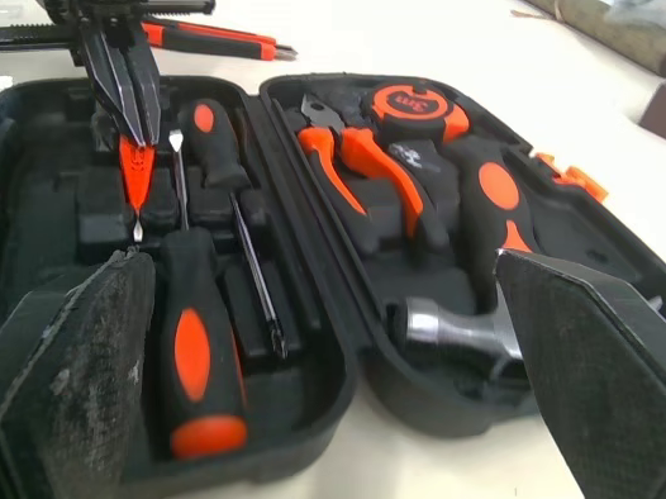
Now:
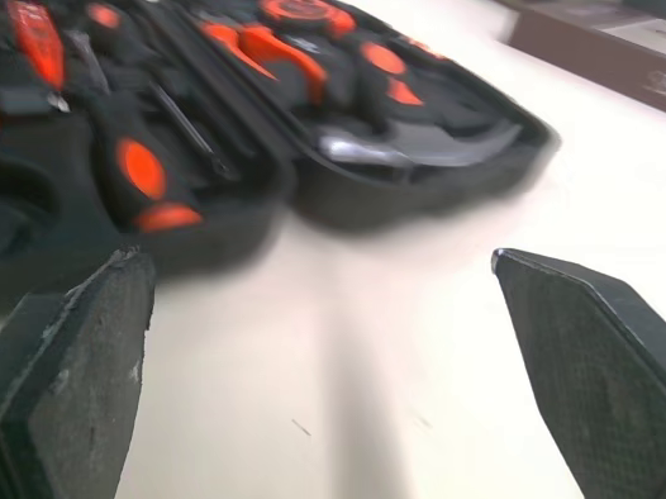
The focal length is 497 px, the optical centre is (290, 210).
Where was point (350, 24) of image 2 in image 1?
[463, 126]
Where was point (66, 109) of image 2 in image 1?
[140, 238]
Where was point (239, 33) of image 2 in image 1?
[337, 136]
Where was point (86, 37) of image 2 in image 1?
[180, 139]
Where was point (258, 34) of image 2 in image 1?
[358, 138]
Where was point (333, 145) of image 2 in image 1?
[413, 318]
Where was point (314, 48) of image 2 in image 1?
[417, 160]
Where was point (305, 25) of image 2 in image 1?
[412, 127]
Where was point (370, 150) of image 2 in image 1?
[457, 327]
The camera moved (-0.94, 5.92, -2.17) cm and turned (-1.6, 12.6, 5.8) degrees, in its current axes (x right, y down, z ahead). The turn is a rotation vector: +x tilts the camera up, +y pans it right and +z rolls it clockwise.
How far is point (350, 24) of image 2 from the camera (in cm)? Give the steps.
In image 1: (463, 126)
Lens distortion: small
With the camera's turn undone = (463, 126) rotated by (1.6, -12.6, -5.8) degrees = (339, 105)
Parallax in y = 105 − 24 = 81 px
Pixels from centre = 105 − 210 = -105 px
Depth = (focal length × move down − pixels from centre × move ahead) / parallax = (497 × 5.92 − (-105) × (-2.17)) / 81 = (2942.24 − 227.85) / 81 = 2714.39 / 81 = 33.5 cm
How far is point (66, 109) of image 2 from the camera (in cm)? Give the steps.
In image 1: (140, 238)
Lens distortion: small
With the camera's turn undone = (140, 238) rotated by (1.6, -12.6, -5.8) degrees = (14, 248)
Parallax in y = 248 − 109 = 139 px
Pixels from centre = 248 − 210 = 38 px
Depth = (focal length × move down − pixels from centre × move ahead) / parallax = (497 × 5.92 − 38 × (-2.17)) / 139 = (2942.24 − (-82.46)) / 139 = 3024.7 / 139 = 21.8 cm
